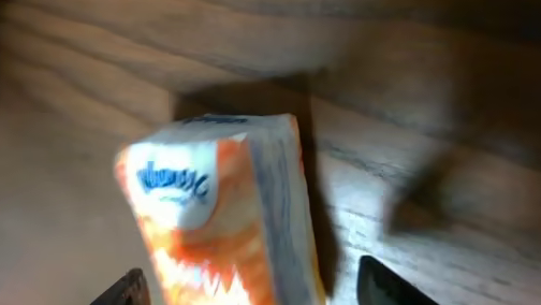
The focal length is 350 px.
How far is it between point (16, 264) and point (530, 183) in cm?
31.7

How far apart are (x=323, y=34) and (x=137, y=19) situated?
65 millimetres

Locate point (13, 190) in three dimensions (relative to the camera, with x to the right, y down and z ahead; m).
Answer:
(-0.163, 0.024, 0.206)

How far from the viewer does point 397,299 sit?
0.232 ft

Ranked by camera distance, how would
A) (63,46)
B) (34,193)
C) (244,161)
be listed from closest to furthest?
(244,161) < (63,46) < (34,193)

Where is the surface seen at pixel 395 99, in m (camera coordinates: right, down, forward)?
(0.031, -0.013, 0.090)

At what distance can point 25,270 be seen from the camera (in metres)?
0.246

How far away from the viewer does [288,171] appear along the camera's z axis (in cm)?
9.8

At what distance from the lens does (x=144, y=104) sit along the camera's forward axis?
0.421 ft

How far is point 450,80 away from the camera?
84mm

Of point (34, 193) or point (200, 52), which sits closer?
point (200, 52)

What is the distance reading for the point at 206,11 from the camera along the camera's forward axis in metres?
0.104

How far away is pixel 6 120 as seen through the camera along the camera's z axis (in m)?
0.179

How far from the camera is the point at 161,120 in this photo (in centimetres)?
12.8

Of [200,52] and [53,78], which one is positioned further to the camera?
[53,78]

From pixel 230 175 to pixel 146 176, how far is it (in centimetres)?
2.5

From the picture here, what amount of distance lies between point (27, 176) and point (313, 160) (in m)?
0.176

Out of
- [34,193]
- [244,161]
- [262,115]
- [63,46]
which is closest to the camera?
[244,161]

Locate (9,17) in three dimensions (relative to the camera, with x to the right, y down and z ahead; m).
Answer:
(-0.116, -0.060, 0.146)

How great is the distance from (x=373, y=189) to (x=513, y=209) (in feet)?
0.107

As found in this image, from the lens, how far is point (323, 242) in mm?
115

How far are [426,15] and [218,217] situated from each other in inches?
2.66
